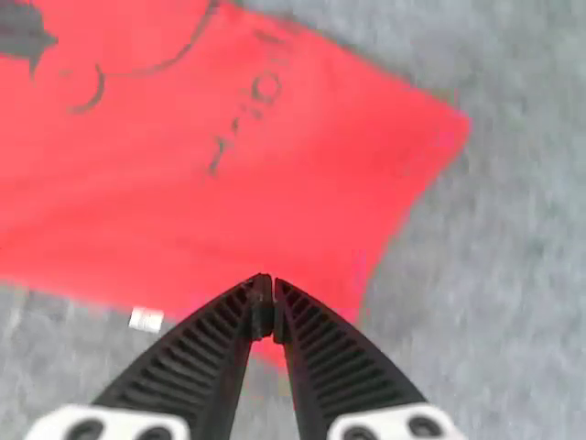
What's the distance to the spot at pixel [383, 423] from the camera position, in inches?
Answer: 2.9 inches
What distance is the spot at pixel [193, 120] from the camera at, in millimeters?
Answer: 177 millimeters
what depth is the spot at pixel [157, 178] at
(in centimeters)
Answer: 18.2 centimeters
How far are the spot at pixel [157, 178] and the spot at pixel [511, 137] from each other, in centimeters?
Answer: 16.0 centimeters
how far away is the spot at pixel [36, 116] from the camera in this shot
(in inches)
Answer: 6.7 inches
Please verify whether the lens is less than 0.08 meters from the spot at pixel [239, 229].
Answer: no
